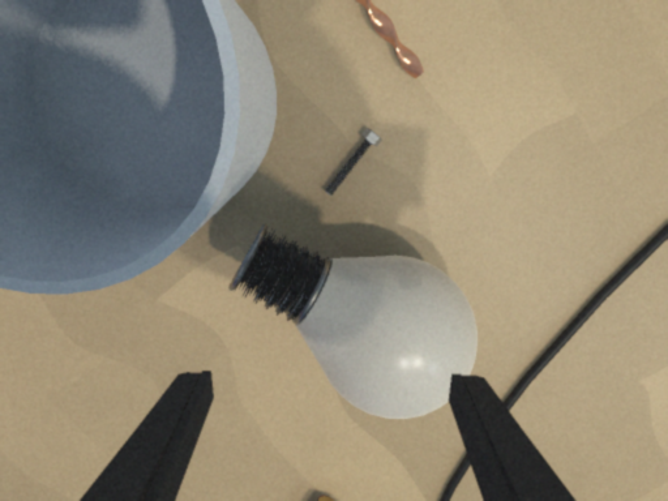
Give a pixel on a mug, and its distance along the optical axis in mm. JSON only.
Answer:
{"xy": [121, 132], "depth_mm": 165}

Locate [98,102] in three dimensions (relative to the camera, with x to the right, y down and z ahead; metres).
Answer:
(-0.082, -0.052, 0.162)

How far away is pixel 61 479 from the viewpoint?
8.35 inches

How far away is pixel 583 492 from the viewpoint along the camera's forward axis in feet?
0.728

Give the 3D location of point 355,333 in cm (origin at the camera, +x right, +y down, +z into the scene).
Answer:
(0.7, 2.5, 14.0)

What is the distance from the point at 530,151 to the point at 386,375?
0.101 m

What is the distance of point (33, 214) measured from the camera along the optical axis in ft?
0.435

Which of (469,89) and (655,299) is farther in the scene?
(655,299)

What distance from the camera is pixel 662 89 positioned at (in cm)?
16.9

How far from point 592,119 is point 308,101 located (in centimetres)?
10.5

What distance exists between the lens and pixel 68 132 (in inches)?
6.47

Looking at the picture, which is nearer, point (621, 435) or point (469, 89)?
point (469, 89)

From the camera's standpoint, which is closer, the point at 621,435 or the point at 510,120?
the point at 510,120

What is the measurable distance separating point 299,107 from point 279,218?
4.2 cm

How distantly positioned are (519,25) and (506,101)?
25 mm

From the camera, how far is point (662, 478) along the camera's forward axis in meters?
0.221

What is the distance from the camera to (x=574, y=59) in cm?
16.5

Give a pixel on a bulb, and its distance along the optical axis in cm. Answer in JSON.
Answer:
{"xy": [368, 322], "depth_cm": 13.9}

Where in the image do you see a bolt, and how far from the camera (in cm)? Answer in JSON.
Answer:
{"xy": [352, 161], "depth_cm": 17.0}

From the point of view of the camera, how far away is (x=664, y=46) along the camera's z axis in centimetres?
16.5
